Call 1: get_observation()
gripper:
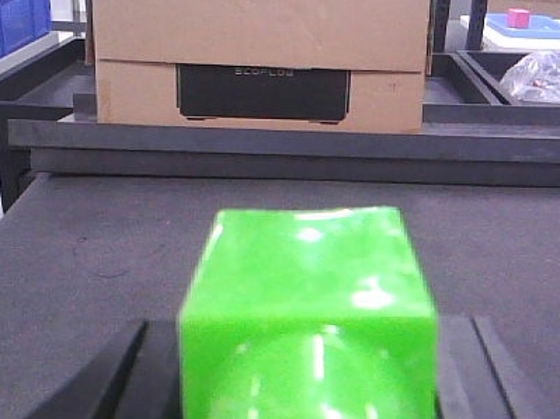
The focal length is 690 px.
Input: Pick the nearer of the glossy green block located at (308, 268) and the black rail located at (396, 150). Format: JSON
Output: {"estimate": "glossy green block"}
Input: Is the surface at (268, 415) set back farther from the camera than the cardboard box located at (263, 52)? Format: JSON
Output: {"estimate": false}
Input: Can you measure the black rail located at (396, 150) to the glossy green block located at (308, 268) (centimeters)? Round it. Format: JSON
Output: {"estimate_cm": 89}
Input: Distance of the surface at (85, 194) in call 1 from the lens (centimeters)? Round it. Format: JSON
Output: {"estimate_cm": 93}
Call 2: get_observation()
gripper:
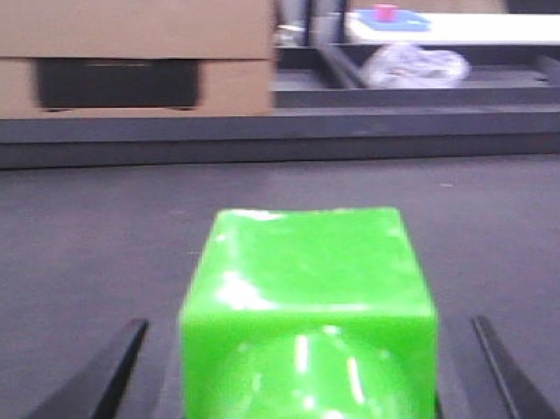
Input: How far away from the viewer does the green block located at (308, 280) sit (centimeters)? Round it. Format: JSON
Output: {"estimate_cm": 10}
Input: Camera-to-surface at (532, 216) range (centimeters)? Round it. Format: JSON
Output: {"estimate_cm": 94}
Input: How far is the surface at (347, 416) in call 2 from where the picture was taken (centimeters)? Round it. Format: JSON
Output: {"estimate_cm": 8}
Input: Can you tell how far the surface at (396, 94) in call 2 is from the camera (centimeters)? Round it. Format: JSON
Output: {"estimate_cm": 129}
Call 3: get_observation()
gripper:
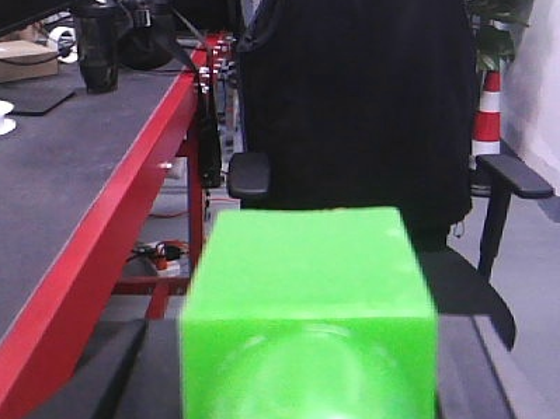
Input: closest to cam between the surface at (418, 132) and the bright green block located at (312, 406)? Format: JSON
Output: {"estimate": "bright green block located at (312, 406)"}
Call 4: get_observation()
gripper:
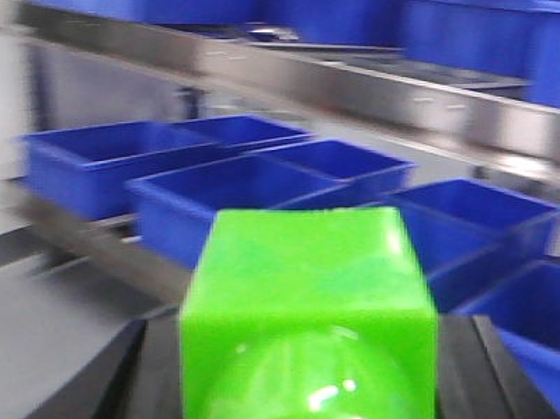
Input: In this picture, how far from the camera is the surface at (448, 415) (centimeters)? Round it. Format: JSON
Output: {"estimate_cm": 9}
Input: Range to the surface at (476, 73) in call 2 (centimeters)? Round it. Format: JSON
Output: {"estimate_cm": 195}
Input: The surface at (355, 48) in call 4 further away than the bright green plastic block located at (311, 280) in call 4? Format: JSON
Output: {"estimate": true}
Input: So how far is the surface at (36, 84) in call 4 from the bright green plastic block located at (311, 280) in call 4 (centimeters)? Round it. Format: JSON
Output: {"estimate_cm": 221}
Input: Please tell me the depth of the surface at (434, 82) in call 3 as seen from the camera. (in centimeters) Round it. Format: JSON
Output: {"estimate_cm": 143}
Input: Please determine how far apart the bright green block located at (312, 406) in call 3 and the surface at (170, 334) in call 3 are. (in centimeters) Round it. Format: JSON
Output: {"estimate_cm": 4}
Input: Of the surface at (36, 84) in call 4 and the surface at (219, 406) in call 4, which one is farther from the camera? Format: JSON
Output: {"estimate": "surface at (36, 84) in call 4"}
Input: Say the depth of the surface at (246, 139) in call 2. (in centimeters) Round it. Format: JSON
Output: {"estimate_cm": 103}
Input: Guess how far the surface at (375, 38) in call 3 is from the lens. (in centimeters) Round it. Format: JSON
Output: {"estimate_cm": 153}
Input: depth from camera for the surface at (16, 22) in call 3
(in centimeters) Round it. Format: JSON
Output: {"estimate_cm": 141}
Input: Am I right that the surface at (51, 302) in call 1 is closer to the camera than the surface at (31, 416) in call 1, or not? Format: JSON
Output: {"estimate": false}
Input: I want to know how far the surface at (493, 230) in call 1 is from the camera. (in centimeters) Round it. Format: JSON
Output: {"estimate_cm": 87}
